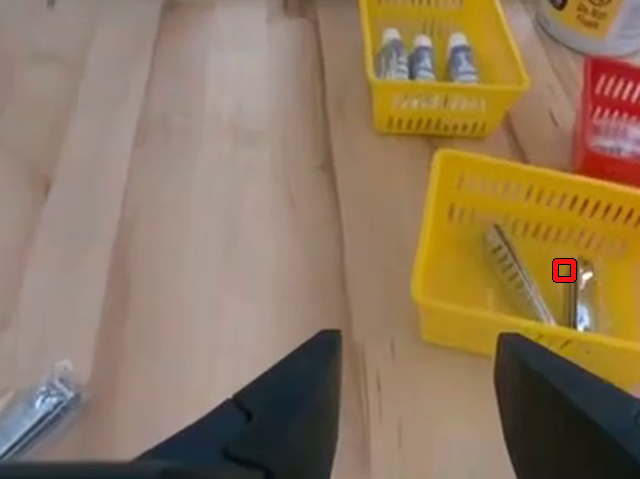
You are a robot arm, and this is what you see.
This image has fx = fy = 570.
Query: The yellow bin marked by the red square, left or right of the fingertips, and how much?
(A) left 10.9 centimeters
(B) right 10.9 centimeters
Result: (B)
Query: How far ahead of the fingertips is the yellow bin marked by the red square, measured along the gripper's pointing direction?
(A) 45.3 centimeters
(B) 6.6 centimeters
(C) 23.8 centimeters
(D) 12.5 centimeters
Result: (C)
